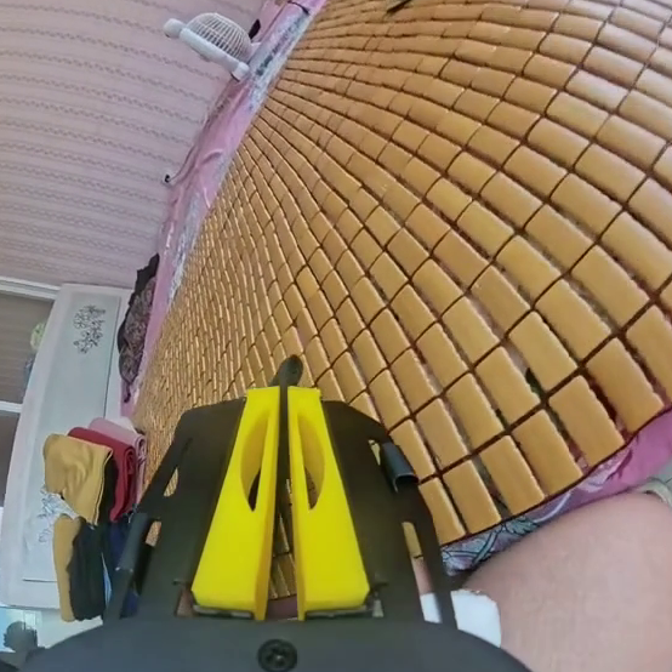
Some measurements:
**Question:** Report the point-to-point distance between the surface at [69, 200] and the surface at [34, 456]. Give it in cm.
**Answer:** 141.1 centimeters.

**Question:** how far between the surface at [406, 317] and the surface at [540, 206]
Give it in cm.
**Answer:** 11.8 centimeters.

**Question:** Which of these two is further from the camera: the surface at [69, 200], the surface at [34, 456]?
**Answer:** The surface at [69, 200].

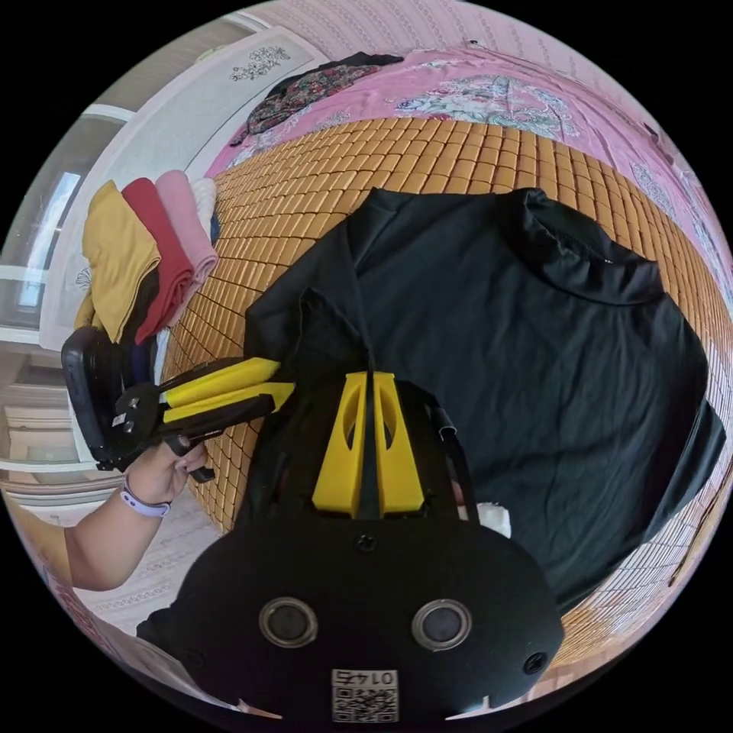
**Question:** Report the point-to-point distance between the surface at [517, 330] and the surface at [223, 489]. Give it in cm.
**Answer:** 44.6 centimeters.

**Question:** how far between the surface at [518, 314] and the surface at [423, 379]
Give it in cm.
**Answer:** 9.8 centimeters.

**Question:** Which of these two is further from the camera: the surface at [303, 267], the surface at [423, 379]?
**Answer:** The surface at [303, 267].

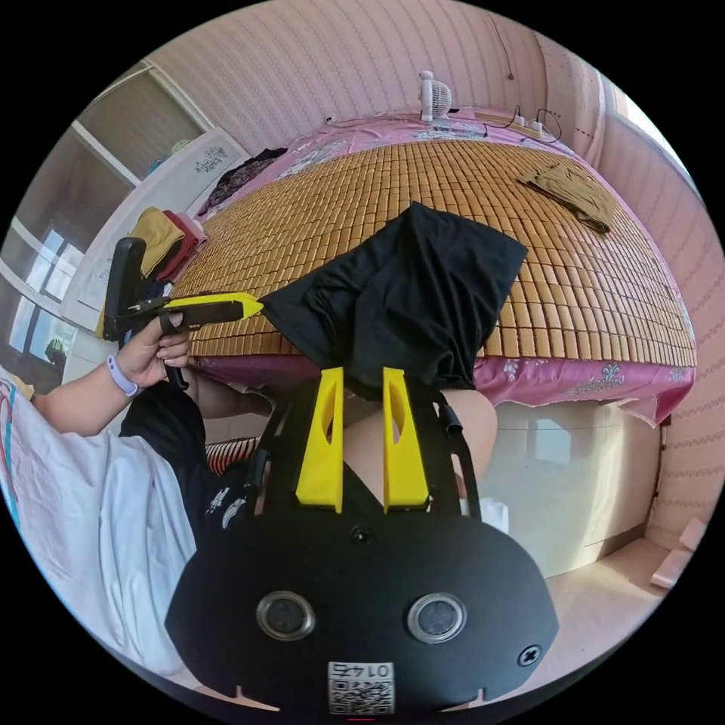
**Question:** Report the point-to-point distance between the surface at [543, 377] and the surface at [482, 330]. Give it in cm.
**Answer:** 12.5 centimeters.

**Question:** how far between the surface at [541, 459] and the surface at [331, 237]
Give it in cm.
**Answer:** 97.6 centimeters.

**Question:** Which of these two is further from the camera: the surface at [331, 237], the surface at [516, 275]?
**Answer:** The surface at [331, 237].

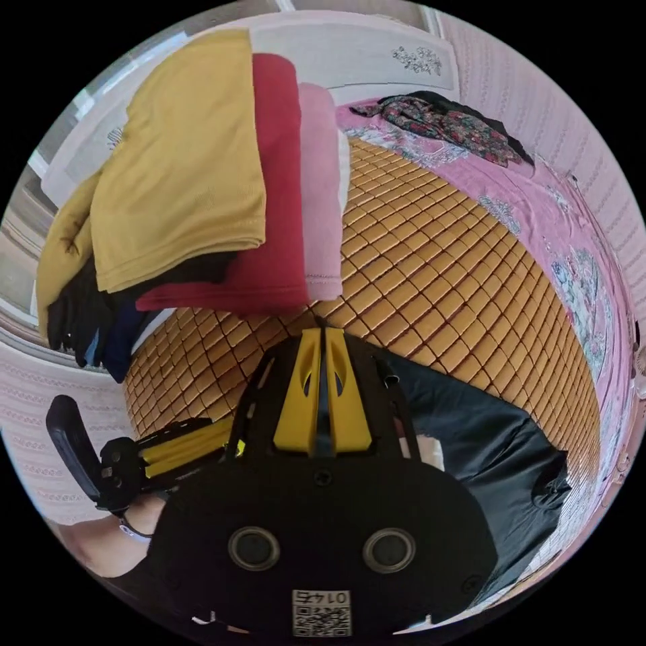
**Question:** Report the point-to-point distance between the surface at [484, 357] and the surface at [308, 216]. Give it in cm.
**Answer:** 26.1 centimeters.

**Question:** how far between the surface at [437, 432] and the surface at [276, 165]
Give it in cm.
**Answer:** 31.5 centimeters.

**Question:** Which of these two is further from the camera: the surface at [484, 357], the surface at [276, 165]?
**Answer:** The surface at [484, 357].

